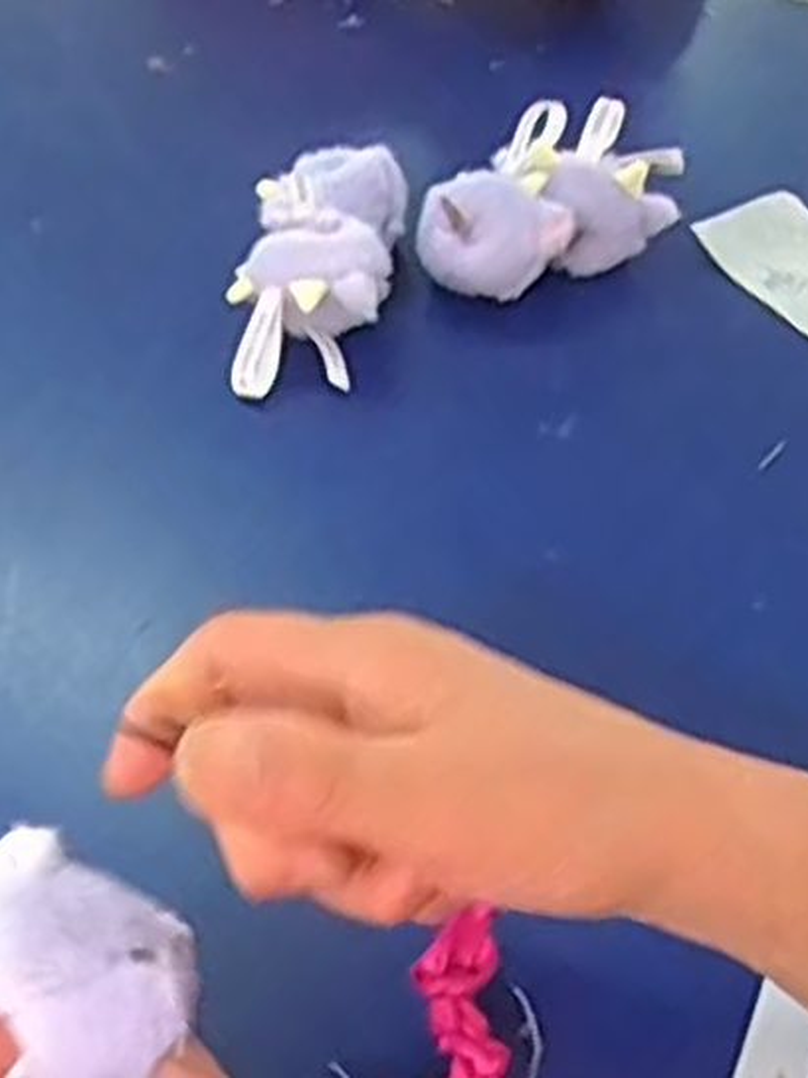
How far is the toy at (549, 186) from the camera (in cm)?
59.6
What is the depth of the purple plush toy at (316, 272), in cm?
57.4
